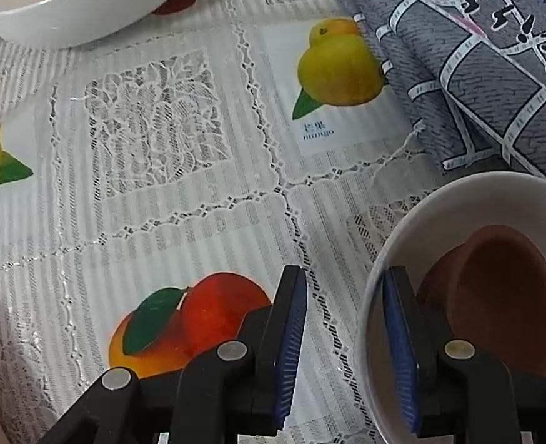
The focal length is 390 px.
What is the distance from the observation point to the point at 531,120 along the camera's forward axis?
0.415 ft

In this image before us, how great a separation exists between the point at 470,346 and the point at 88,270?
0.556 feet

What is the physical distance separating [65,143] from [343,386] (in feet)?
0.636

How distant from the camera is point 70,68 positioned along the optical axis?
22.0 centimetres

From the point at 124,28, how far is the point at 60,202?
127 mm

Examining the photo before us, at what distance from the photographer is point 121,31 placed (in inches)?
8.93

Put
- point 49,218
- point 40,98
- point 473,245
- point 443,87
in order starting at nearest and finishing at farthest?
1. point 473,245
2. point 443,87
3. point 49,218
4. point 40,98

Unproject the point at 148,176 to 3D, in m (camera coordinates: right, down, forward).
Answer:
(-0.065, -0.022, 0.191)

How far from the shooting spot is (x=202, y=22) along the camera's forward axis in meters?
0.228

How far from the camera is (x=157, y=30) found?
0.226 m

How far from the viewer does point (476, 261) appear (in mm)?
121

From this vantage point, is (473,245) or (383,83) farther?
(383,83)

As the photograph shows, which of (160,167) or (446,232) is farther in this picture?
(160,167)

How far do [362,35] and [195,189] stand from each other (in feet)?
0.443

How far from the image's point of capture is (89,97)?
0.203m

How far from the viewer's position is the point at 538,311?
117 millimetres

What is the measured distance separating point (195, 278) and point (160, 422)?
10.0 cm

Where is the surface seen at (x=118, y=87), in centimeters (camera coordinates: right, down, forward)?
(-9.4, -7.5, 20.5)

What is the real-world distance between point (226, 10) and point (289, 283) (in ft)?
0.671

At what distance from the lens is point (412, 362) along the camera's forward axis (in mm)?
76

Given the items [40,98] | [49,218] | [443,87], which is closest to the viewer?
[443,87]

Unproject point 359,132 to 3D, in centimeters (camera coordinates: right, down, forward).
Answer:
(4.6, -4.8, 19.7)

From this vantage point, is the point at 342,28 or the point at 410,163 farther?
the point at 342,28
